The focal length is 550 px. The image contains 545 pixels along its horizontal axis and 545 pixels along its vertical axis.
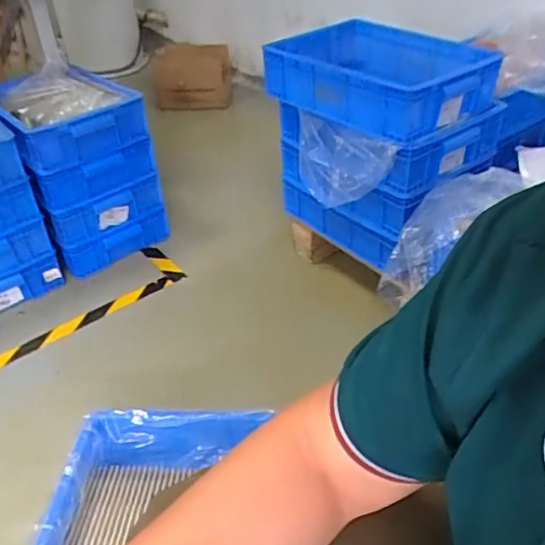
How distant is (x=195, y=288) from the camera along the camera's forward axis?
1.419 metres

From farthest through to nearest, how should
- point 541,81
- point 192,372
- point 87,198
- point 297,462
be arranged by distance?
point 192,372
point 87,198
point 541,81
point 297,462

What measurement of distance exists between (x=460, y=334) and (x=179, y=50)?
92.86 inches

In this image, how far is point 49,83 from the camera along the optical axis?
1.407 metres

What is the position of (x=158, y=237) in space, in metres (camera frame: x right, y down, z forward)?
(-0.319, -0.098, 1.543)

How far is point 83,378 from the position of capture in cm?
131.2

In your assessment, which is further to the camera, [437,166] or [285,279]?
[285,279]

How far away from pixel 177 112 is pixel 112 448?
1431mm

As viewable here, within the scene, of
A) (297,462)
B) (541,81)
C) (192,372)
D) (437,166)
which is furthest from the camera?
(192,372)

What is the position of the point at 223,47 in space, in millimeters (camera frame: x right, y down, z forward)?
(-204, -939, 2306)

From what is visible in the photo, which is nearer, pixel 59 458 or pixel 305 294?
pixel 59 458

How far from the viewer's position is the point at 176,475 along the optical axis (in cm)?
93.7

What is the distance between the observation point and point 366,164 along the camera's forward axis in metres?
1.057

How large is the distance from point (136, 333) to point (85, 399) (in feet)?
0.640

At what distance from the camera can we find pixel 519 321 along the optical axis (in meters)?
0.250

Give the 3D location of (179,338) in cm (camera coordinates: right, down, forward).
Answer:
(-24.3, 17.1, 143.5)

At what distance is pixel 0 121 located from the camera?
47.11 inches

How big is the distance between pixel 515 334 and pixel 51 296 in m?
1.282

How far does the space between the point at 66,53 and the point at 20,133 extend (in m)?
1.071

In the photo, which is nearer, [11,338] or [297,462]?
[297,462]

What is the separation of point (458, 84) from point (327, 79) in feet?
0.854

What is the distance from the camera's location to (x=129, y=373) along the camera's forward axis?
1.377 meters

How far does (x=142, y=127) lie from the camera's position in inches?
53.38
